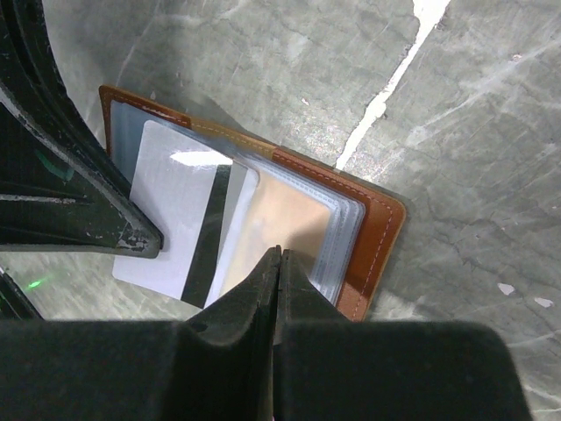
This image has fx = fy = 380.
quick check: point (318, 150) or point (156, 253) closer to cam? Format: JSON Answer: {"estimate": "point (318, 150)"}
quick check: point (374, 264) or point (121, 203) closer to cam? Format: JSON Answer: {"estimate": "point (374, 264)"}
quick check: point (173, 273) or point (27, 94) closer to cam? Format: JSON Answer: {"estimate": "point (27, 94)"}
